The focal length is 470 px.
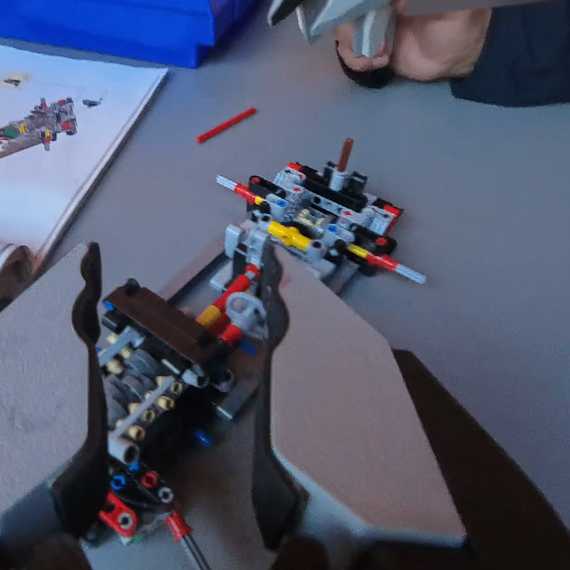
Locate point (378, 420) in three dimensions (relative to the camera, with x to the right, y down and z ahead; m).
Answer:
(0.014, 0.022, 0.082)

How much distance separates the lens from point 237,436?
0.207 meters

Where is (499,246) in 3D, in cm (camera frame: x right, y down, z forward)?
(12.0, -2.3, 31.6)

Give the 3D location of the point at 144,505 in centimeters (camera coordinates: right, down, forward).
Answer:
(-5.0, 7.7, 15.8)

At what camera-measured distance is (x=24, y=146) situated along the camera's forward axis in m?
0.312

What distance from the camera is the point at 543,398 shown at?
249 millimetres

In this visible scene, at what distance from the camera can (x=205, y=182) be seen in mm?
321

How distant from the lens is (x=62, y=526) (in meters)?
0.064

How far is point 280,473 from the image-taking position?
7.1 centimetres

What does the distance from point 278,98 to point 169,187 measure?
0.148m

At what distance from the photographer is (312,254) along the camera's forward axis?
25.6 centimetres

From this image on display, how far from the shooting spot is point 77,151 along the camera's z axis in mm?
316

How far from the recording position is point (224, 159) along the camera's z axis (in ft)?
1.120
